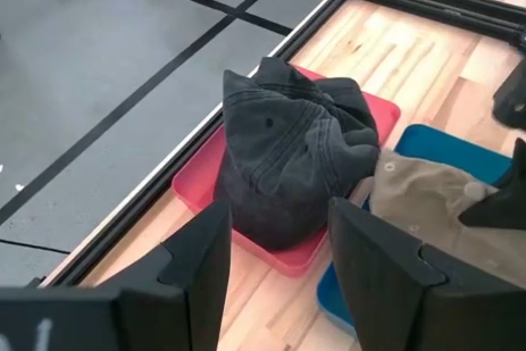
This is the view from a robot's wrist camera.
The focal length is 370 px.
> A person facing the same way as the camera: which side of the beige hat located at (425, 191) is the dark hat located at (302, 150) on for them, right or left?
left
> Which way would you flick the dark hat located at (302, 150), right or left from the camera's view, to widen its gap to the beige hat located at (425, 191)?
left
